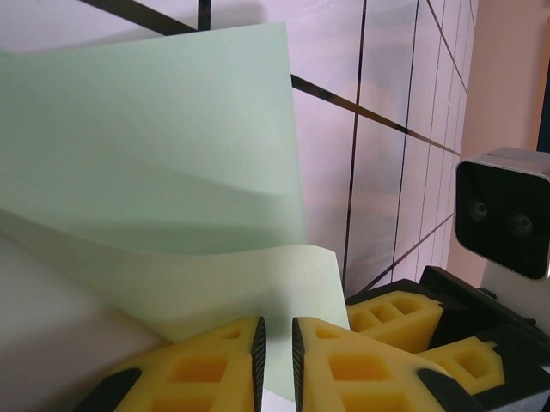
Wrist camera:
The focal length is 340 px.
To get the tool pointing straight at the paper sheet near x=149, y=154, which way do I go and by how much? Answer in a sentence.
To point right at the paper sheet near x=149, y=154, I need to shift 27 mm to the left and 51 mm up.
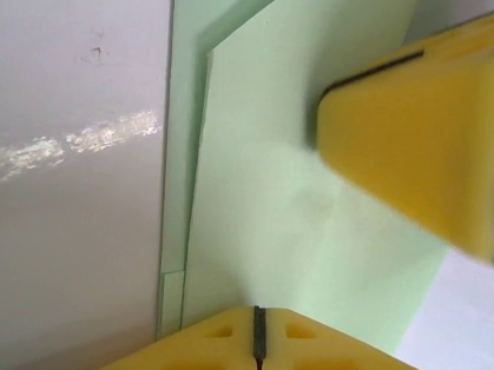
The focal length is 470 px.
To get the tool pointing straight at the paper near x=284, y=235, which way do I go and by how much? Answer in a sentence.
To point right at the paper near x=284, y=235, I need to shift 6 mm to the right and 12 mm up.
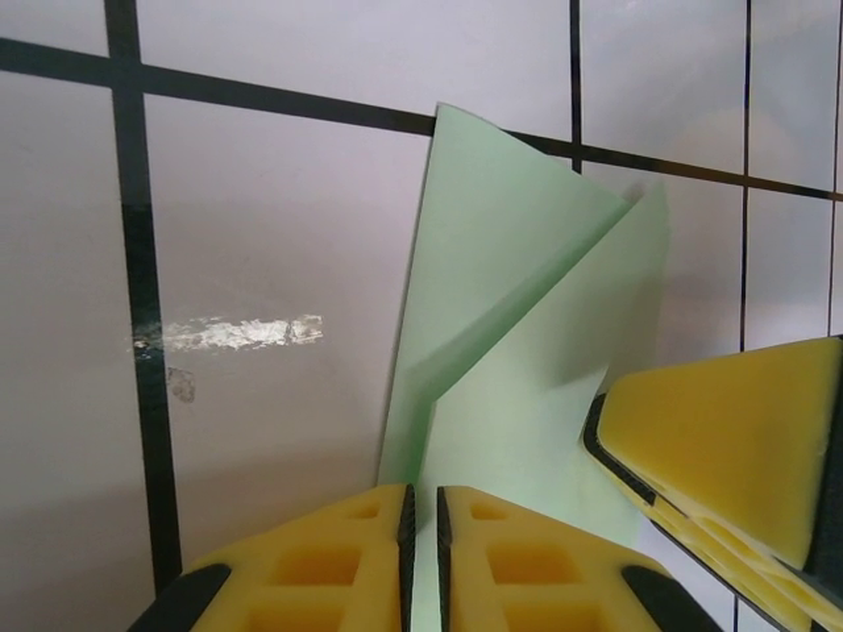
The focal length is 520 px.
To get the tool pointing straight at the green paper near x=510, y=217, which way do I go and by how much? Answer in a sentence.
To point right at the green paper near x=510, y=217, I need to shift 19 mm to the right and 41 mm up.
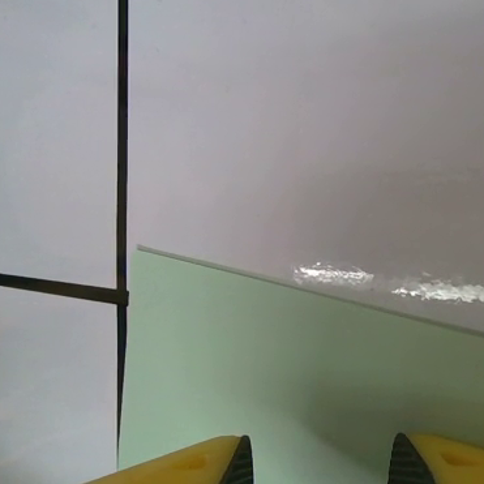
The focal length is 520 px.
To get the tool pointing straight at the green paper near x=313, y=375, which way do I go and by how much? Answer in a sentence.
To point right at the green paper, I need to shift 2 mm to the left and 8 mm up.
